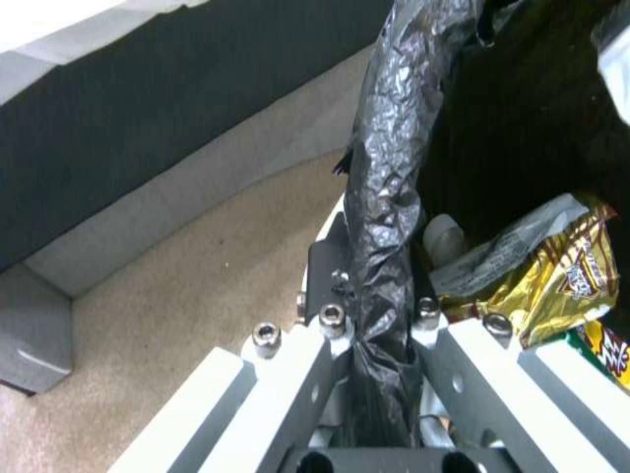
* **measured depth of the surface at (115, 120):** 12.4 inches
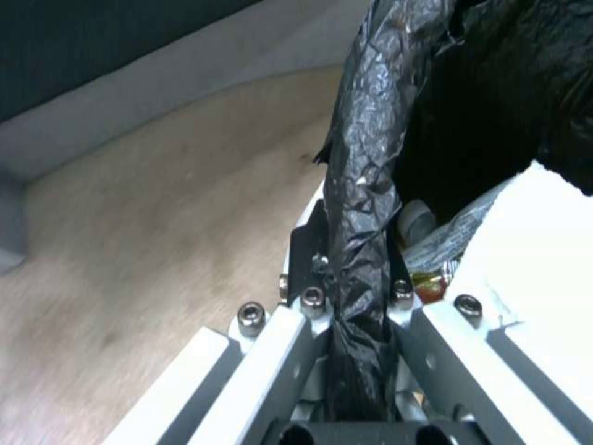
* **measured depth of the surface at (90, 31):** 11.9 inches
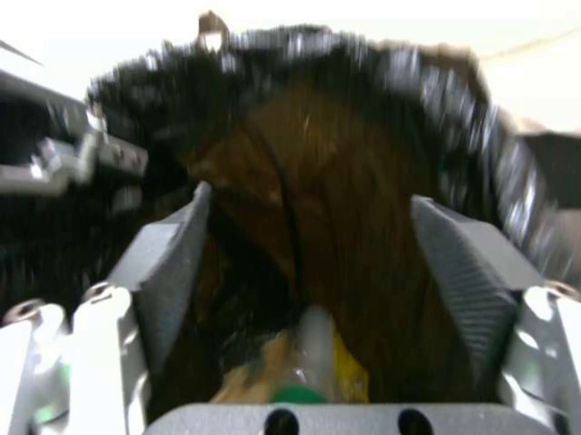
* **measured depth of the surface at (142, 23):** 15.9 inches
